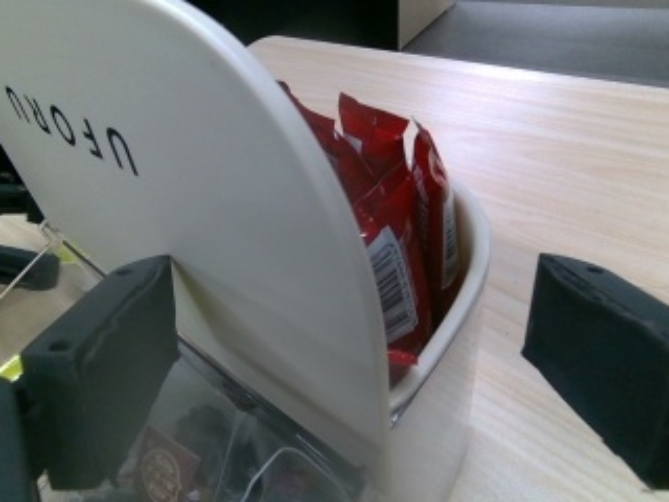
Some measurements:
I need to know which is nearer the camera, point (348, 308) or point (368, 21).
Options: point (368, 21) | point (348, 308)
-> point (348, 308)
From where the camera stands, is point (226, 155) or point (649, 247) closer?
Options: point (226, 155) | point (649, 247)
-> point (226, 155)
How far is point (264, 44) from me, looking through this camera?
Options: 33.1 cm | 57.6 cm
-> 57.6 cm
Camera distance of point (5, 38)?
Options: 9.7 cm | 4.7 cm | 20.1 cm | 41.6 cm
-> 9.7 cm
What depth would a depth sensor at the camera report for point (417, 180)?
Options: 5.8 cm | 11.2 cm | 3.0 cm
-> 11.2 cm
